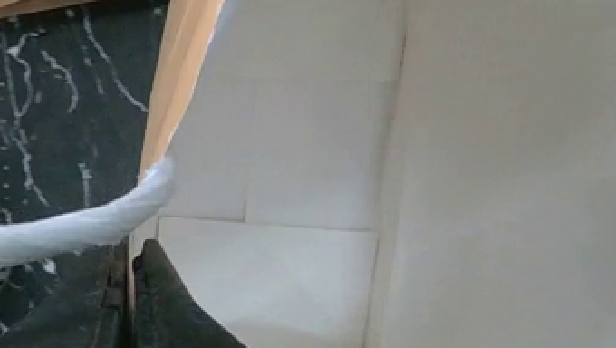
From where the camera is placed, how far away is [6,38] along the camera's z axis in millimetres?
433

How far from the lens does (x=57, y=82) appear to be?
0.43m

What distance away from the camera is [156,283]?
0.369ft

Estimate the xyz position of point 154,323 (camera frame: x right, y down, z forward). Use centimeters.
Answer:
(-1.9, 1.9, 9.6)

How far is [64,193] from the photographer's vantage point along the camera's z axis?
426mm

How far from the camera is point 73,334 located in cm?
9.1

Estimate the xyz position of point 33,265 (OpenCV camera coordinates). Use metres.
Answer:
(-0.154, 0.052, 0.423)

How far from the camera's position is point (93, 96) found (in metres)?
0.43

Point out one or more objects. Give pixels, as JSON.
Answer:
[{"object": "bag", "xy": [510, 185]}]

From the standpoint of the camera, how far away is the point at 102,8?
0.44 meters

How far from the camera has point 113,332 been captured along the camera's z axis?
94mm
